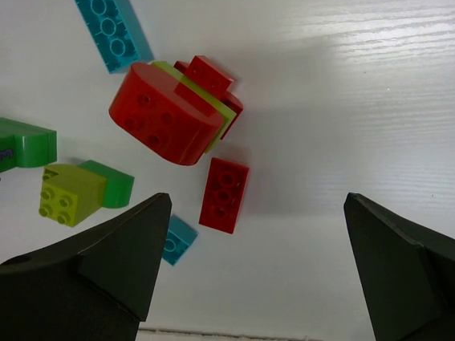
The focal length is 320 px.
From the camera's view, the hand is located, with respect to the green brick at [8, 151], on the right.
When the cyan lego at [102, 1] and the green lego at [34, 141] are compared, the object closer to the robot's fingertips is the cyan lego.
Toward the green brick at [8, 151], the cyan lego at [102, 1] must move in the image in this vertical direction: down.
